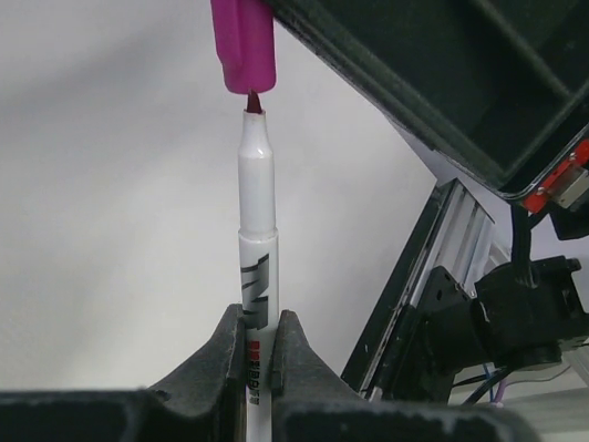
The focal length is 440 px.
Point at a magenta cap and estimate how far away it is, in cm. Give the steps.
Location: (244, 22)
Endpoints: (216, 47), (273, 44)
Size in the image = sqrt((273 - 216)**2 + (47 - 44)**2) = 57 px
Physical size ~ 1.1 cm
Distance from the camera = focal length * physical size / size in the image = 440 * 1.1 / 57 = 8.5 cm
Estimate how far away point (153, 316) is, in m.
0.297
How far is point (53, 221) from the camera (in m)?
0.281
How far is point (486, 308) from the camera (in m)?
0.373
